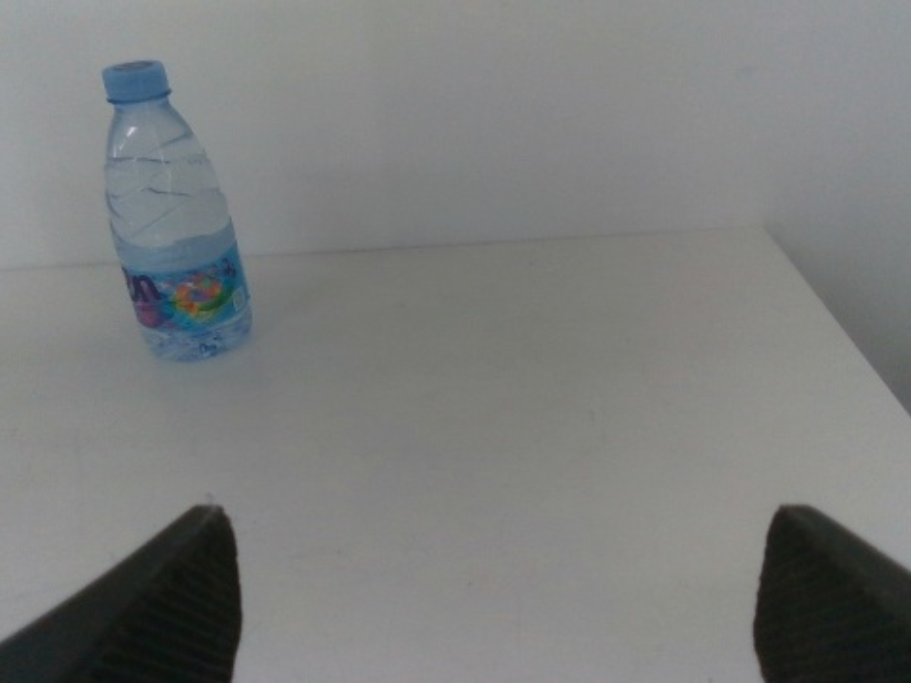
<question>Relative to my fingertips, how far to the side is the bottle?</question>
<answer>16 centimetres to the left</answer>
<question>The bottle: still ahead of the fingertips after they advance 20 centimetres in the direction they face?</question>
<answer>Yes</answer>
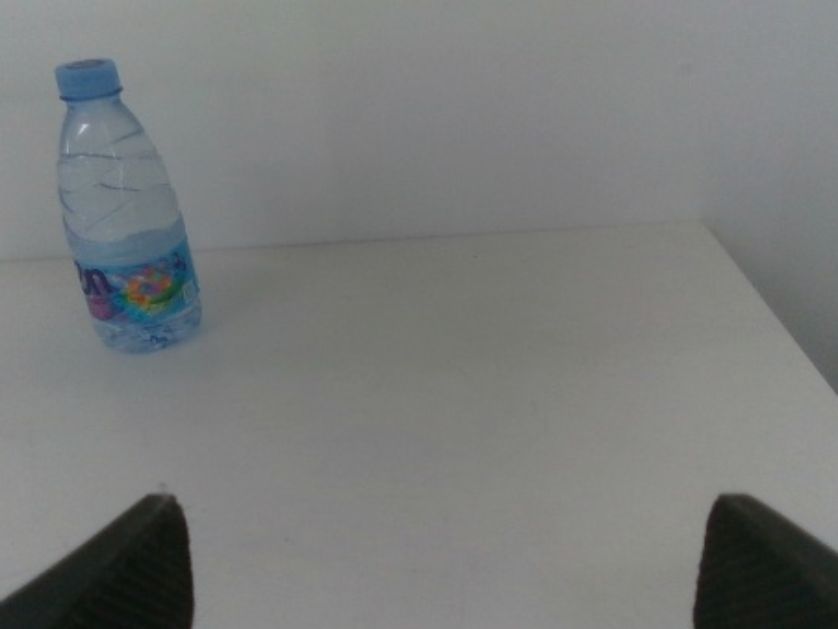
<question>Relative to my fingertips, how far to the side is the bottle?</question>
<answer>16 centimetres to the left</answer>
<question>The bottle: still ahead of the fingertips after they advance 80 centimetres in the direction they face?</question>
<answer>No</answer>
